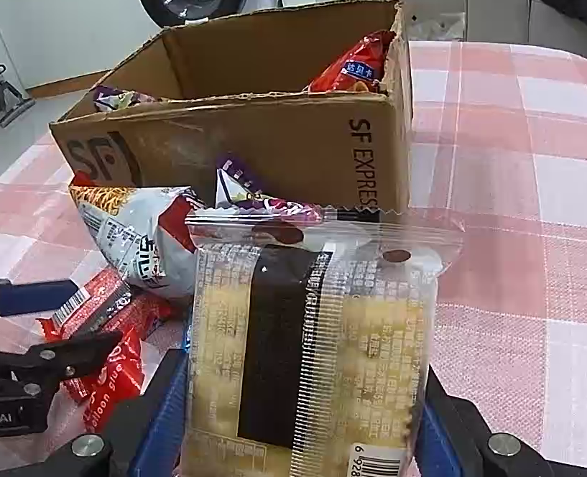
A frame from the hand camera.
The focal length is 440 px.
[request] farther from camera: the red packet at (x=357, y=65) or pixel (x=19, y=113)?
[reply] pixel (x=19, y=113)
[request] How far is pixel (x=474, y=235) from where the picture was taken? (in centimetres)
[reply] 29 centimetres
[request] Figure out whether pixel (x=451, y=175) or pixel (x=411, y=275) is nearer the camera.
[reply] pixel (x=411, y=275)
